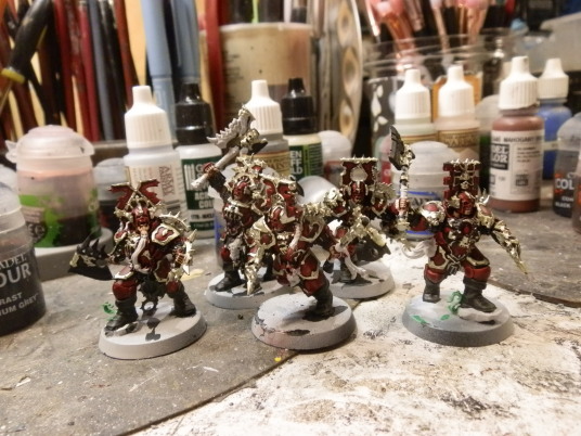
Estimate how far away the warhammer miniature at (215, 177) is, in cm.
16.3
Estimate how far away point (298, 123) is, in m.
0.243
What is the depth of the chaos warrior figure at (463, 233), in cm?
13.3
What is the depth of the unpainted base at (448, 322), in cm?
14.2
